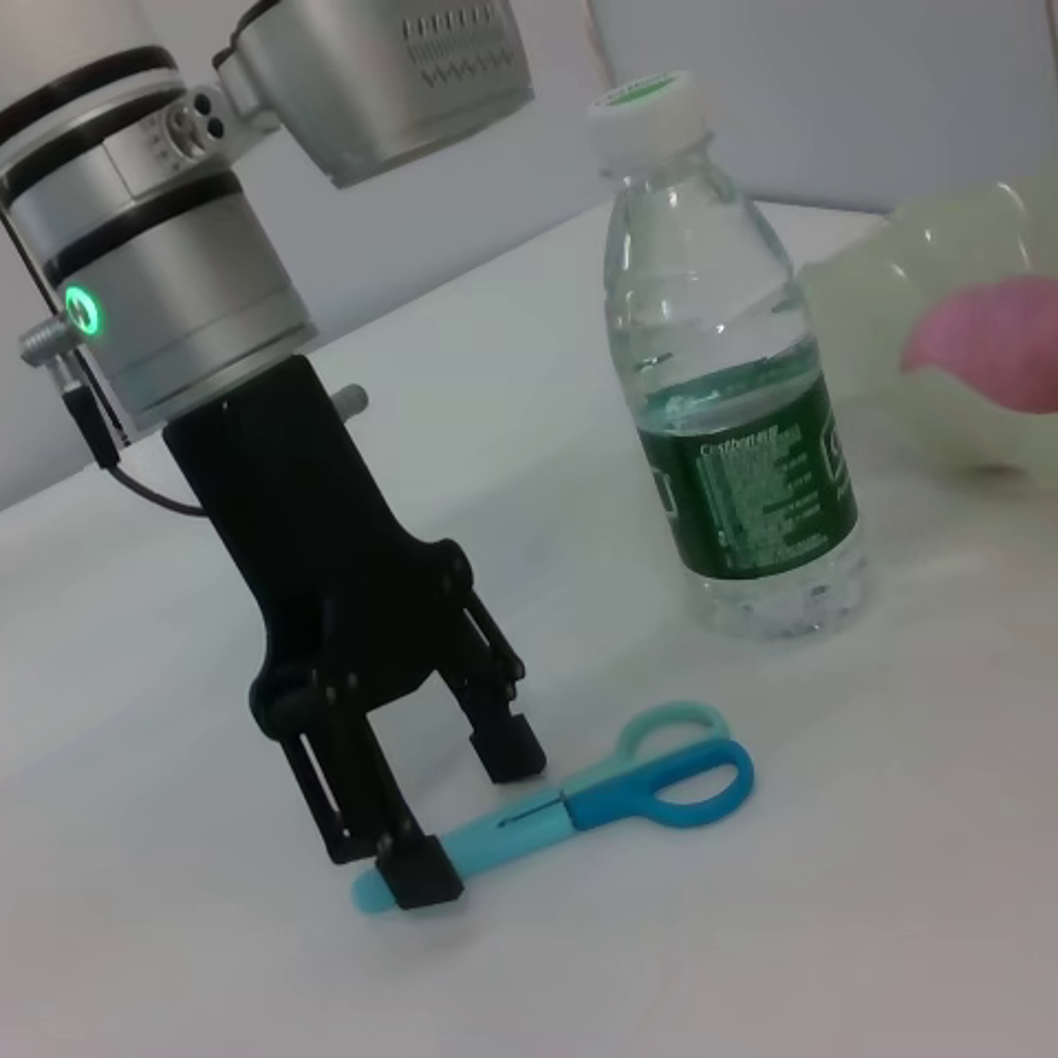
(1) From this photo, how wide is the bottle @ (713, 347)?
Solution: 5.7 cm
